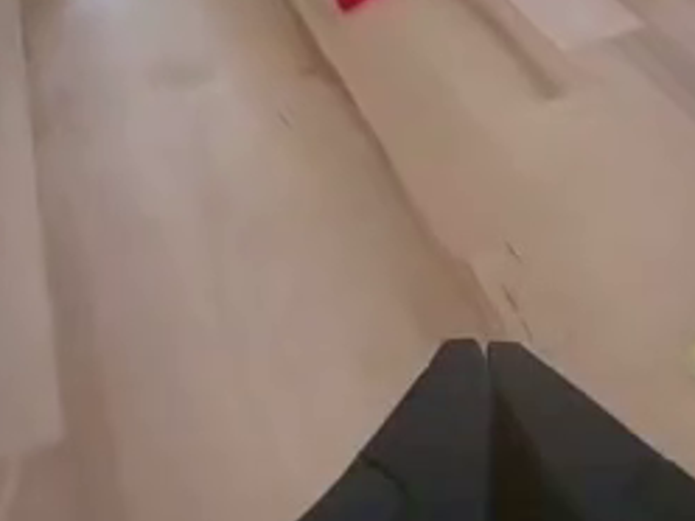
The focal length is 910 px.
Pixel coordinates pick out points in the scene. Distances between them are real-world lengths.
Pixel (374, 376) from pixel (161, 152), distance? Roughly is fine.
Around 16cm
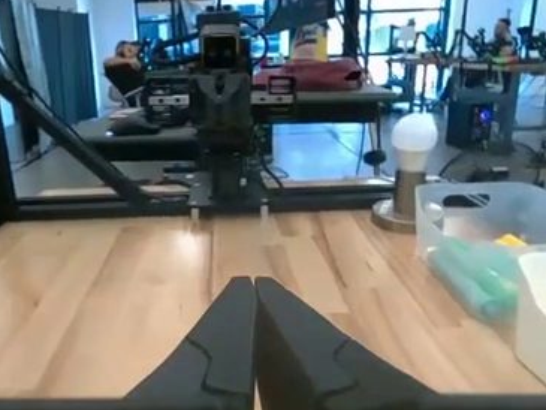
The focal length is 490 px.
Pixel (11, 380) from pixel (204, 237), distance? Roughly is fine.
Around 34cm
